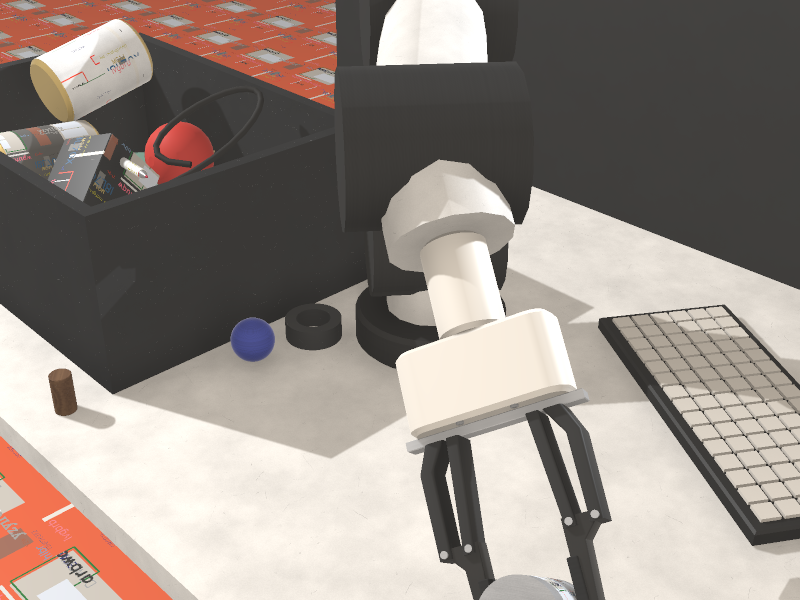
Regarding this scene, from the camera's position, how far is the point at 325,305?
101.2 centimetres

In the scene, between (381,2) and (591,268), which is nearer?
(381,2)

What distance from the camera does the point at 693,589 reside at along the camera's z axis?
28.59 inches

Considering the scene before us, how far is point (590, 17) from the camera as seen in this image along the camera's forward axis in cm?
124.4

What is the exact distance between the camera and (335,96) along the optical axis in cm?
70.2

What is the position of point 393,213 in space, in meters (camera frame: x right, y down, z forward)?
(-0.004, -0.053, 0.649)

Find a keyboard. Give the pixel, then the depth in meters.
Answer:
[722, 409], 0.877 meters

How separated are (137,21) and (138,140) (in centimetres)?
327.7

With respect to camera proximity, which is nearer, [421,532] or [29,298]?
[421,532]

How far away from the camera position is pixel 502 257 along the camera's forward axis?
2.983 feet

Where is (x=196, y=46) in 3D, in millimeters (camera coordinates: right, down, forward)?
(-776, -967, 4060)

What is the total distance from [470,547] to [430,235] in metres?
0.187

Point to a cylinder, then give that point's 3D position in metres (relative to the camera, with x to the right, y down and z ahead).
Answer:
(63, 392), at (-0.278, 0.076, 0.878)

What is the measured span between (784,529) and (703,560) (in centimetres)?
6.4

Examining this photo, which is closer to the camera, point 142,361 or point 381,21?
point 381,21

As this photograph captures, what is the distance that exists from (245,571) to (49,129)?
0.563 metres

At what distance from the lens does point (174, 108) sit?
1238 mm

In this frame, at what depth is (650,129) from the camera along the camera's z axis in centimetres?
123.9

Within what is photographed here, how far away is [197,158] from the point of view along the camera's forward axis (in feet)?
3.607
